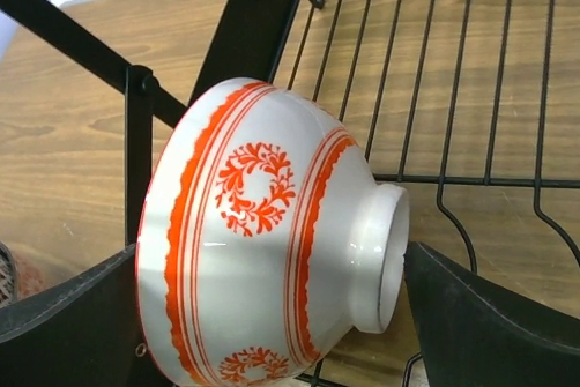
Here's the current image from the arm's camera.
Teleop here, how wide is the white bowl located at 272,244 so I can set the jaws?
Answer:
8.2cm
How far is the white bowl located at 272,244 from me, looking through this camera?
Answer:
12.1cm
